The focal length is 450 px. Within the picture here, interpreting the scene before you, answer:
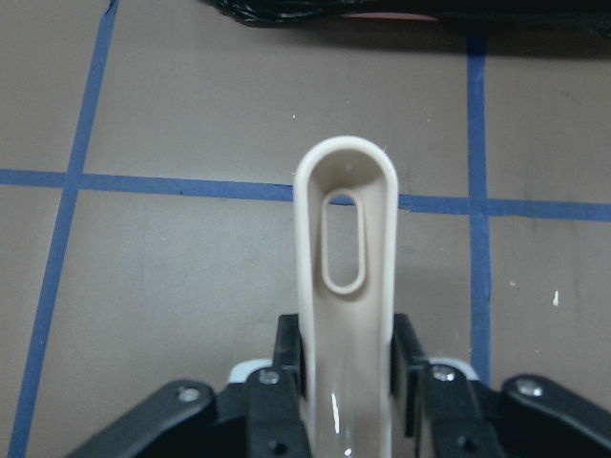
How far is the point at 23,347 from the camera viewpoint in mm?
247

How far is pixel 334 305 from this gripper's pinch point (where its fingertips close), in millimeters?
11

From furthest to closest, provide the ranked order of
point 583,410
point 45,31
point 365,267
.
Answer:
1. point 45,31
2. point 365,267
3. point 583,410

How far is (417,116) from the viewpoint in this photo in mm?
261

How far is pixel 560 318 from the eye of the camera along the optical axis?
23.1cm

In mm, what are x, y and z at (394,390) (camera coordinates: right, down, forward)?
(27, 53, 146)

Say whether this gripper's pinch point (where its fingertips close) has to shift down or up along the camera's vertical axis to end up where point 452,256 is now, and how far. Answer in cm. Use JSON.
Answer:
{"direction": "up", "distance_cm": 2.3}

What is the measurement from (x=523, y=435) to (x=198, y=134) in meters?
0.229

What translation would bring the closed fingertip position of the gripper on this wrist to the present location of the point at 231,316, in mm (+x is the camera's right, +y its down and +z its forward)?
(-56, 9, 83)

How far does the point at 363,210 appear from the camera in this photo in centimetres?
15.7

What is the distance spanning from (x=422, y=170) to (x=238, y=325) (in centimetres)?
13.4

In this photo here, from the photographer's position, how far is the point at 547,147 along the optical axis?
0.826 ft

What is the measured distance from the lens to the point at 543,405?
0.317 ft

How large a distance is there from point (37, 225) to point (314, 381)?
0.206 metres

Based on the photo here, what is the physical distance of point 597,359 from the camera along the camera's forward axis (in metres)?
0.225

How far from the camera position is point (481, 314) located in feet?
0.766

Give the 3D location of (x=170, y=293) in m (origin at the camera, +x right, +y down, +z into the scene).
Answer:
(-0.079, 0.036, 0.248)

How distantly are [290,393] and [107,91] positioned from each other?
0.818 feet

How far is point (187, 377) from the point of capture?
0.237 meters

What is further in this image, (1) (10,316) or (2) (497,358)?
(1) (10,316)

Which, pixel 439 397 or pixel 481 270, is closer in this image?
pixel 439 397

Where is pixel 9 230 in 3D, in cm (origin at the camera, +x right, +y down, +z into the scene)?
(-18.0, 0.1, 26.3)

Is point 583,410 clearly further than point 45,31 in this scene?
No

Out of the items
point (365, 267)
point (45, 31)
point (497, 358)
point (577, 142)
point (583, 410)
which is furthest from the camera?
point (45, 31)

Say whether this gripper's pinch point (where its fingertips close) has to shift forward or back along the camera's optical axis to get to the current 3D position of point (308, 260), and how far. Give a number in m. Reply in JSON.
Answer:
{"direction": "back", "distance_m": 0.020}

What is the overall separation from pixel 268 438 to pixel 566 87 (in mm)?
266

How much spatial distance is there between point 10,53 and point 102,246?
15.2 cm
